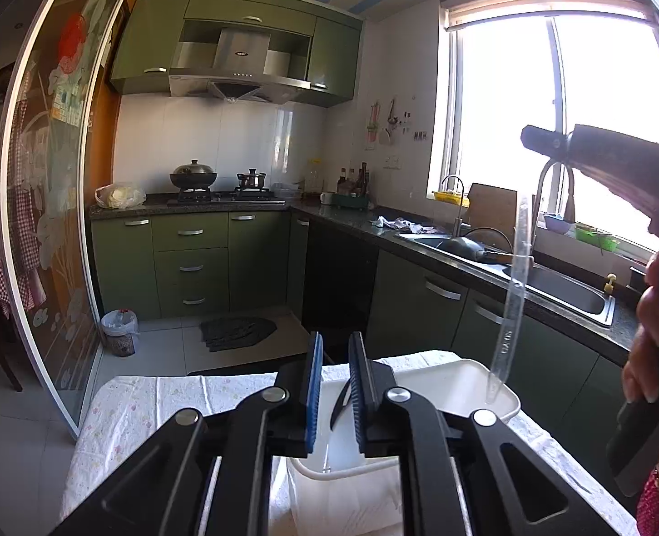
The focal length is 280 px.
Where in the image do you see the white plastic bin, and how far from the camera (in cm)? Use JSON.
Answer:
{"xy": [455, 384], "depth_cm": 18.5}

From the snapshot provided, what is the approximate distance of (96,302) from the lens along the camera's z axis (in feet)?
4.141

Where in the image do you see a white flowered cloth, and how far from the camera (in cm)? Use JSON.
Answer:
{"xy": [155, 407], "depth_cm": 27.1}

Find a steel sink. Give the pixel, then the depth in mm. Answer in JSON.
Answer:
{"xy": [564, 284], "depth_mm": 740}

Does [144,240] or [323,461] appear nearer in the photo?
[323,461]

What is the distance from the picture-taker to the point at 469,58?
3.866 ft

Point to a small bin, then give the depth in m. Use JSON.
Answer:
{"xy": [119, 332], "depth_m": 1.213}

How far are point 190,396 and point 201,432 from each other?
1.021 feet

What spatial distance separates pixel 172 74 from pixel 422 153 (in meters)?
1.582

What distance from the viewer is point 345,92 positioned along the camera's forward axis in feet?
5.993

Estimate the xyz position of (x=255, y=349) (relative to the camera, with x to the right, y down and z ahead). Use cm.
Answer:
(-44.5, 48.2, 157.8)

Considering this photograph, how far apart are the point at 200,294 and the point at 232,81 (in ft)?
4.575

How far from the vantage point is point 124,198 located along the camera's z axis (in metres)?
1.281

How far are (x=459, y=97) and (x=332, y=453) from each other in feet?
5.935

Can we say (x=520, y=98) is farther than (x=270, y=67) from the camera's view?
No

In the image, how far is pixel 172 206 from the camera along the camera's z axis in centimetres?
143.8

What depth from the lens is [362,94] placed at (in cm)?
182.6

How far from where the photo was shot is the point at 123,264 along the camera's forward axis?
1.326 m

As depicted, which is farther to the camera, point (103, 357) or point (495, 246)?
point (103, 357)

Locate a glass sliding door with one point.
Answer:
(46, 248)

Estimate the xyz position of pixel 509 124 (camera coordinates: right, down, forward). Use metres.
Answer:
(0.925, -0.745, 1.082)

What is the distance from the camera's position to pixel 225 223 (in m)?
1.586

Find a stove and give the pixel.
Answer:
(219, 193)
